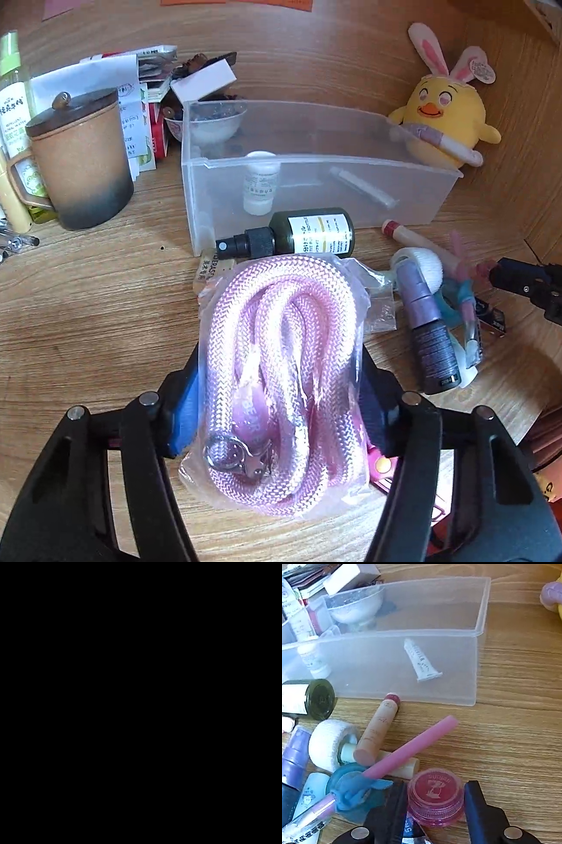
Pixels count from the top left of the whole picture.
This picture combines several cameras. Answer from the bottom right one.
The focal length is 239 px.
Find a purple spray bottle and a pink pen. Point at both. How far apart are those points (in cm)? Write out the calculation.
Purple spray bottle: at (284, 782), depth ≈ 14.0 cm
Pink pen: at (407, 752), depth ≈ 13.7 cm
Gap in the image plane ≈ 9.2 cm
Depth gap = 14.0 - 13.7 = 0.3 cm
Straight-line distance = √(gap in the image plane² + depth gap²) = √(9.2² + 0.3²) = 9.2 cm
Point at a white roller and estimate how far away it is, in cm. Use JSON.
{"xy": [332, 744], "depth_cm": 15.2}
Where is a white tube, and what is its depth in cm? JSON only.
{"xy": [422, 661], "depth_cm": 17.7}
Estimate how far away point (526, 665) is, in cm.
23.2
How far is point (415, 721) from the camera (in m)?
0.202
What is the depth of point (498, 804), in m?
0.145
